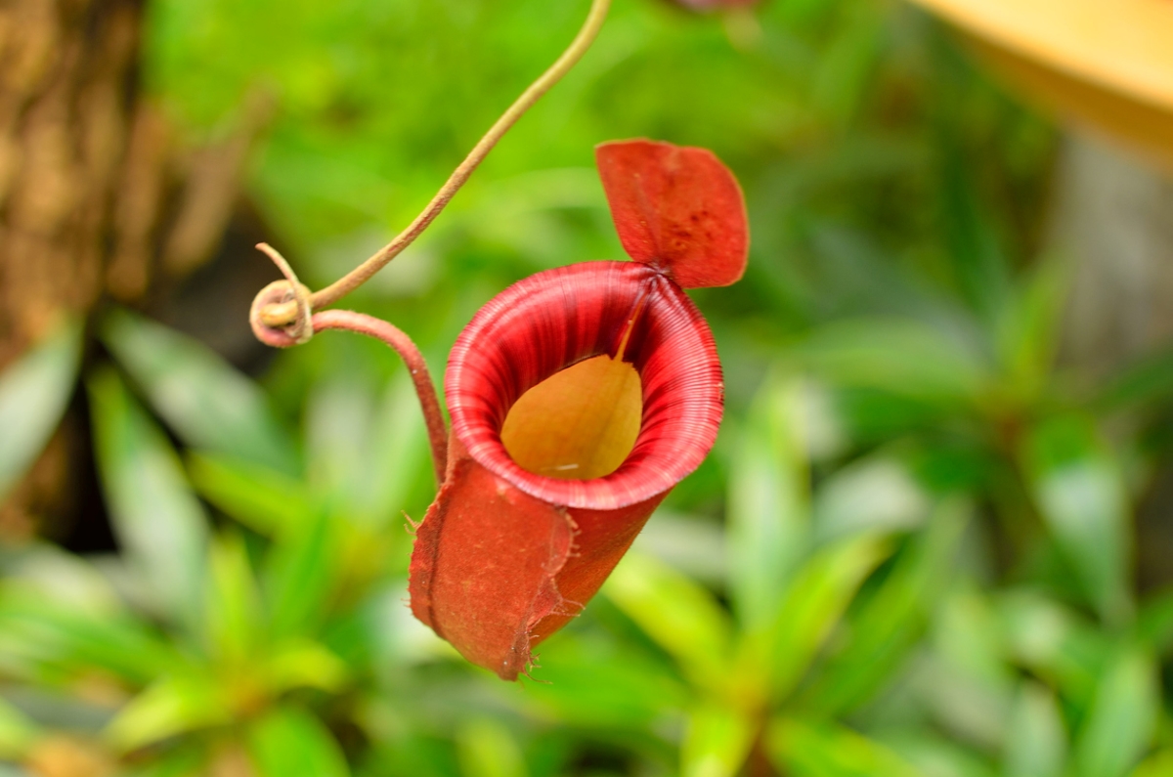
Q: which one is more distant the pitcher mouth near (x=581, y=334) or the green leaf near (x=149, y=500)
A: The green leaf.
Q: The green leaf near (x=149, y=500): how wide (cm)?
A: 3.3 centimeters.
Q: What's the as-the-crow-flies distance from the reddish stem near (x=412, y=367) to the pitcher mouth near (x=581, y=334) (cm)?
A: 3.3 centimeters.
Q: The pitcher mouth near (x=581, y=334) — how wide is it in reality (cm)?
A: 4.7 centimeters.
